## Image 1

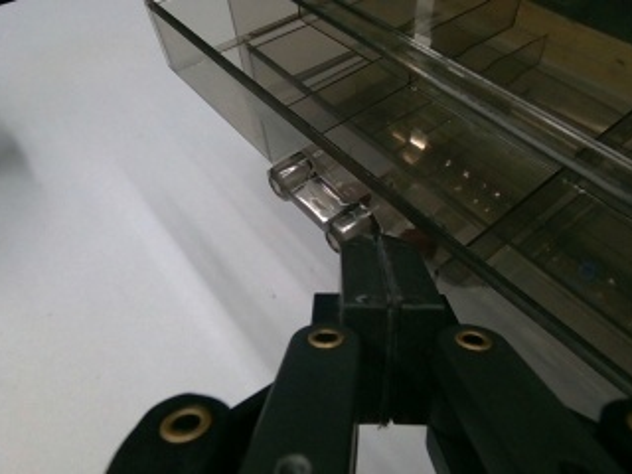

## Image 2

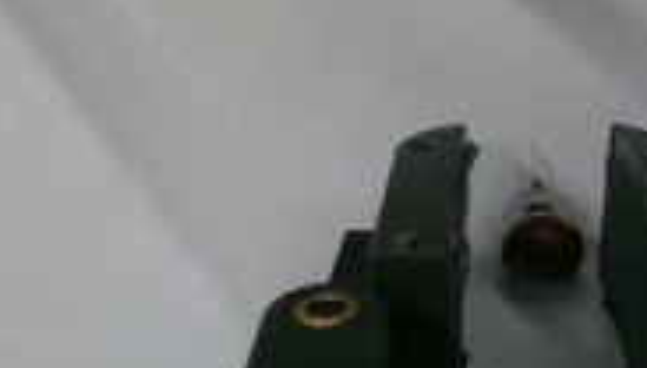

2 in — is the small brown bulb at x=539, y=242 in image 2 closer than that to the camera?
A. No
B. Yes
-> A
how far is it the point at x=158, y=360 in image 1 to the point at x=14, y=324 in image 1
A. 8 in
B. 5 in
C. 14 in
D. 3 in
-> D
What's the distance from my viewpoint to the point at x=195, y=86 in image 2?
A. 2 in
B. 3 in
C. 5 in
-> C
